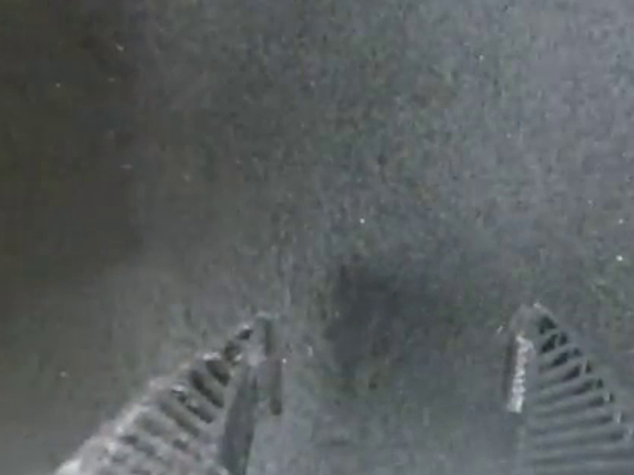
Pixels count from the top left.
Next: the spot at (443, 38) or the spot at (213, 393), which is closer to the camera?
a. the spot at (213, 393)
b. the spot at (443, 38)
Answer: a
What's the straight distance from the spot at (559, 45) over to the spot at (40, 161)?
a. 4.2 in
b. 2.2 in
c. 1.2 in
Answer: a
What distance is the spot at (605, 469) from the camera at?
a. 1.3 in
b. 3.5 in
c. 5.7 in
d. 2.1 in
Answer: b
What is the distance between the camera and the spot at (559, 45)?
a. 11.0 in
b. 5.5 in
Answer: b
